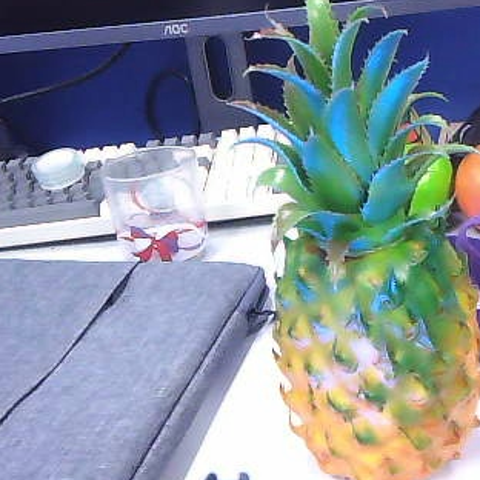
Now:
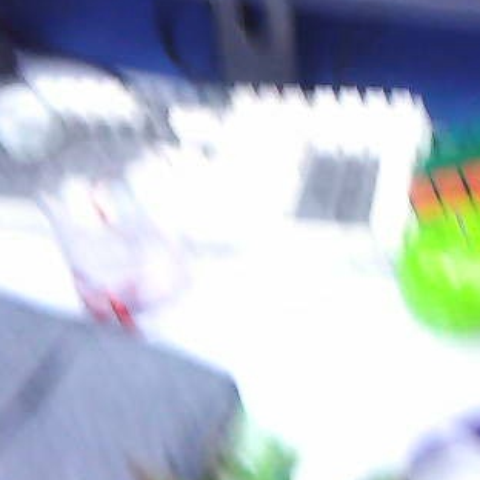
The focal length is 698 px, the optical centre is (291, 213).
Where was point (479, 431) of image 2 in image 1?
hidden
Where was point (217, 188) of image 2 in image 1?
[218, 181]
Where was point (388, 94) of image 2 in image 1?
hidden
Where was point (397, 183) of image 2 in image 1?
hidden
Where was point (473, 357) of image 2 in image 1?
hidden
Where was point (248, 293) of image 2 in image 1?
[255, 243]
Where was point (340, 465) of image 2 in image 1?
hidden
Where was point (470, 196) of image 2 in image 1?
hidden
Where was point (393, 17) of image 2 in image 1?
hidden
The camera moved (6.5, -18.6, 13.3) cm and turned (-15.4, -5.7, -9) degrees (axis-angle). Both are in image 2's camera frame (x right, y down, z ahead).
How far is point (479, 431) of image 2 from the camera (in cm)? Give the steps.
Same point in image 1: hidden, so can't triangulate
Depth by eye ≈ 35.2 cm
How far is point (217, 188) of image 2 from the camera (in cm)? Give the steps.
Same point in image 1: (218, 181)
Lens distortion: small
Without the rotation = (218, 181) rotated by (15.4, 5.7, 9) degrees = (307, -19)
Parallax in y = -19 - 188 = -207 px
Pixels from centre = -19 - 213 = -232 px
Depth = (focal length · move down - pixels from centre · move ahead) / parallax = (698 · (-18.6) - (-232) · 13.3) / (-207) = (-12982.8 - (-3085.6)) / (-207) = -9897.2 / (-207) = 47.8 cm
